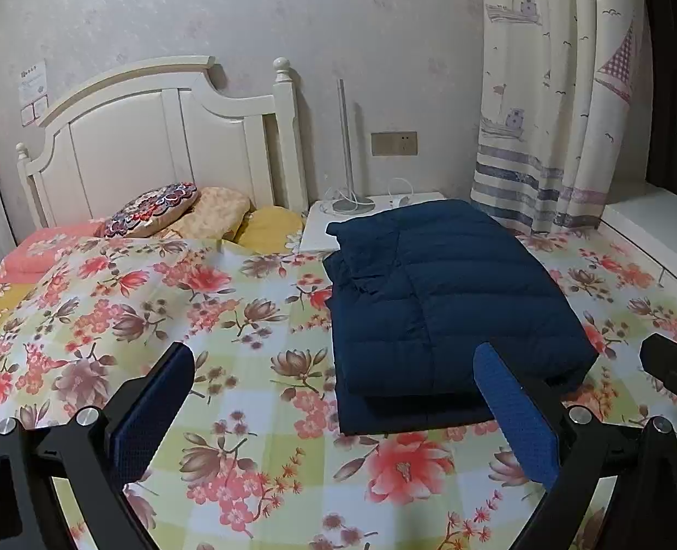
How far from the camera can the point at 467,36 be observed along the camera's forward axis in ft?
3.10

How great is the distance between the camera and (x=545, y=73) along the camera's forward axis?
0.66 metres

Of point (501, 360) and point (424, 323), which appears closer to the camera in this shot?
point (501, 360)

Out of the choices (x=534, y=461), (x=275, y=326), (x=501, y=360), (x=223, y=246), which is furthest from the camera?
(x=223, y=246)

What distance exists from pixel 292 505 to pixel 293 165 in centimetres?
111.7

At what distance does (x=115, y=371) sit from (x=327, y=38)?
3.870 feet

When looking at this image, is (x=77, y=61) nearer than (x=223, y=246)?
No

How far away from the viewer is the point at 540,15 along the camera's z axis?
0.60m

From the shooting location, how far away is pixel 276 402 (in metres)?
0.34

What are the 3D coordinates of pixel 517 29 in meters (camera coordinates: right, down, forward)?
(0.532, -0.700, 0.679)

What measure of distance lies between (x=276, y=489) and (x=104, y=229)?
1101 mm

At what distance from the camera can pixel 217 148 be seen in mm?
1158

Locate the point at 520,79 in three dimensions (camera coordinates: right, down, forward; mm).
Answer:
(536, -556, 749)

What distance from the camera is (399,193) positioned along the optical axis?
1.27m

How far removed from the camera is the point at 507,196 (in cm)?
91.4

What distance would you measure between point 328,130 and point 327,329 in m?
0.94

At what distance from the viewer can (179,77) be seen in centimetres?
100.0
